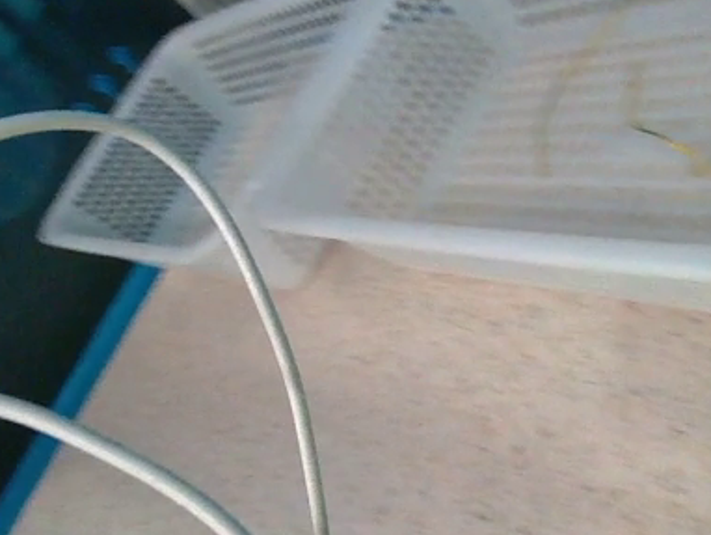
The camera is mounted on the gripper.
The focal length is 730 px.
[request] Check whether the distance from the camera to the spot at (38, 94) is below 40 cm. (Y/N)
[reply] N.
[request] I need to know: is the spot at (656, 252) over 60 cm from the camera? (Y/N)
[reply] N.
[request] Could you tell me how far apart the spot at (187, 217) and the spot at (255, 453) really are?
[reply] Around 33 cm.
